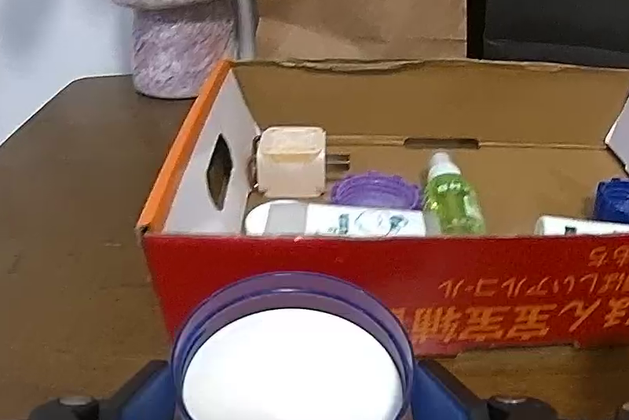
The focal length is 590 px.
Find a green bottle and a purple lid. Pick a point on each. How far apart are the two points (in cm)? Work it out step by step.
Green bottle: at (451, 196), depth ≈ 31.3 cm
Purple lid: at (293, 381), depth ≈ 15.3 cm
Gap in the image plane ≈ 10.4 cm
Depth gap = 31.3 - 15.3 = 16.0 cm
Total distance = sqrt(gap in the image plane^2 + depth gap^2) = sqrt(10.4^2 + 16.0^2) = 19.1 cm
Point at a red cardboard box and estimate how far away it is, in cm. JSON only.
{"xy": [536, 286], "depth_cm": 22.8}
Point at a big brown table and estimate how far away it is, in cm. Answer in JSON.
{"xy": [2, 255], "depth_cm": 33.8}
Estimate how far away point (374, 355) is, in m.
0.158
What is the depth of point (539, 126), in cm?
42.4
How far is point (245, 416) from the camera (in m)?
0.145
